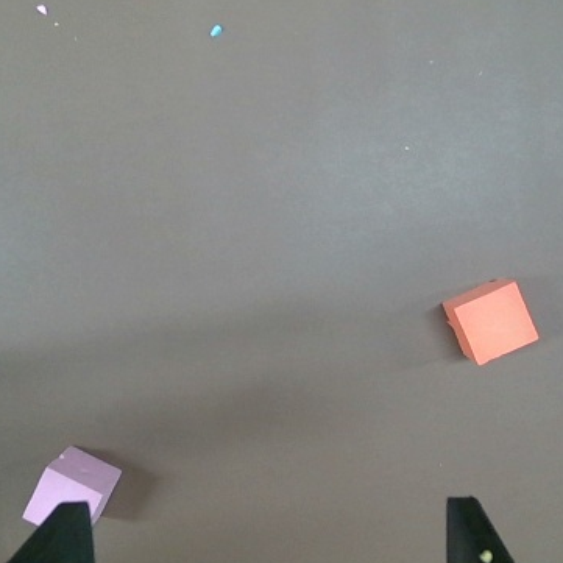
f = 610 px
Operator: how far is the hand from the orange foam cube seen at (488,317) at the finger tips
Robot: 42.9 centimeters
